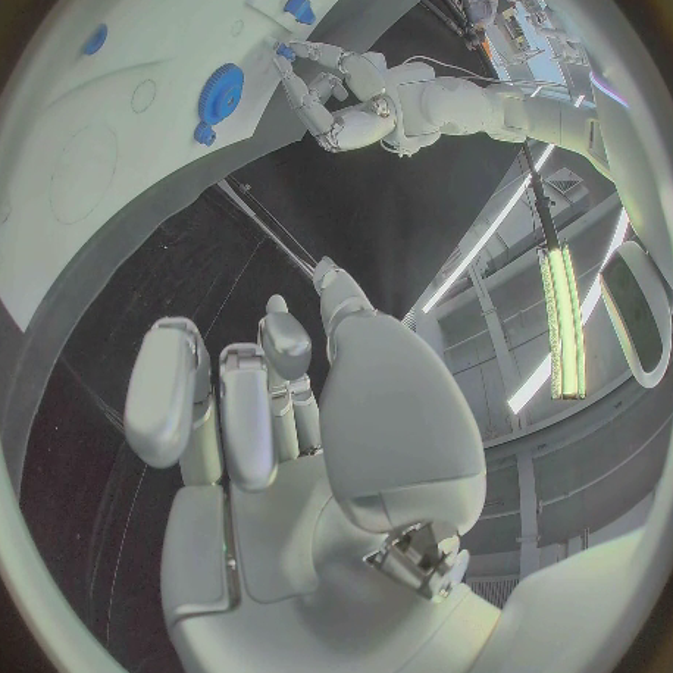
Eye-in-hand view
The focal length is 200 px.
- the point at [447, 335] distance to camera: 2.93 m
- the point at [400, 303] distance to camera: 1.21 m
- the point at [234, 229] distance to camera: 0.72 m
